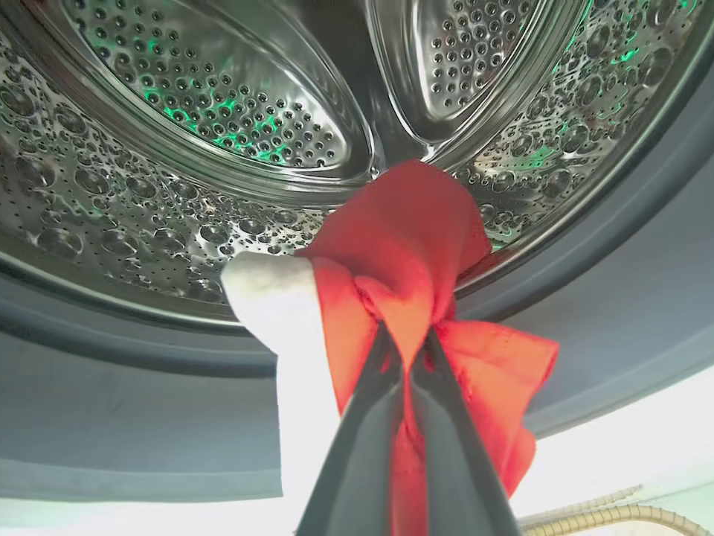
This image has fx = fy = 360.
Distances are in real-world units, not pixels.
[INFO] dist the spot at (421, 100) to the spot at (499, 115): 8.3 centimetres
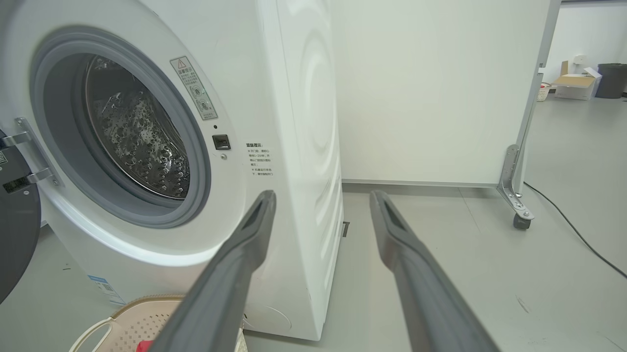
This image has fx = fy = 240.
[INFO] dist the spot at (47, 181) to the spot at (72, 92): 17.9 centimetres
